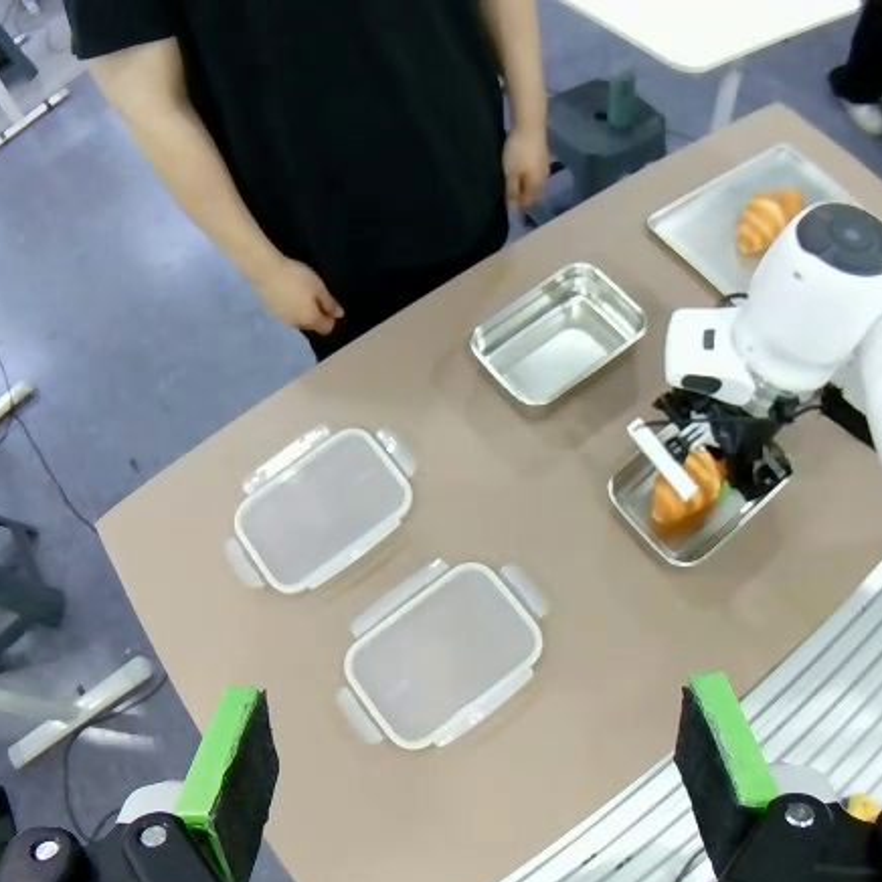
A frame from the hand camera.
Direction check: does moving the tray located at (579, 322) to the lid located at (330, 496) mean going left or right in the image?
left

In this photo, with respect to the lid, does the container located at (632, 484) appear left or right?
right

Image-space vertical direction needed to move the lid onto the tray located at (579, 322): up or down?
up

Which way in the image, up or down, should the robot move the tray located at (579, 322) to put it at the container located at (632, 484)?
down

